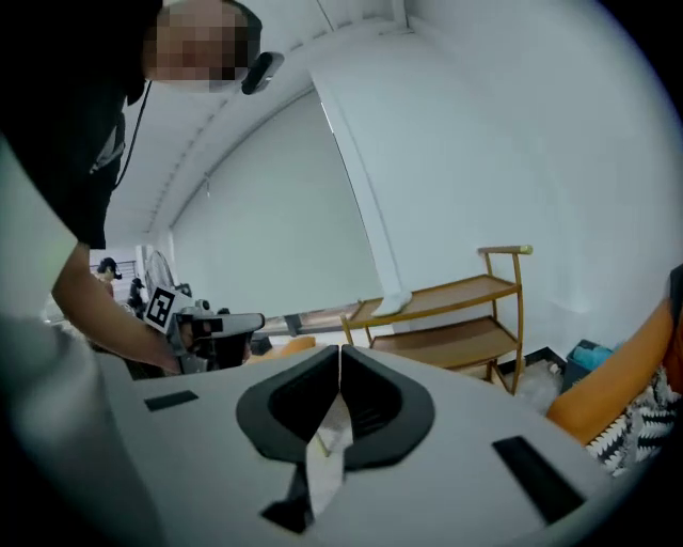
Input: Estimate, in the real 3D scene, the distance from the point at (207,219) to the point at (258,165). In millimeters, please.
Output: ~1059 millimeters
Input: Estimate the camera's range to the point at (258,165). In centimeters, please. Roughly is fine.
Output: ~128 centimeters
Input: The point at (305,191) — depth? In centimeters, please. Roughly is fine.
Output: ~116 centimeters
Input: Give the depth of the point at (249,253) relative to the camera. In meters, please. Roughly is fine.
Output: ~1.43 meters
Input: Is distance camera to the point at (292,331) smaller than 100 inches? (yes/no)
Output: Yes
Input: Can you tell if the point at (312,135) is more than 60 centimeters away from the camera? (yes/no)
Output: Yes
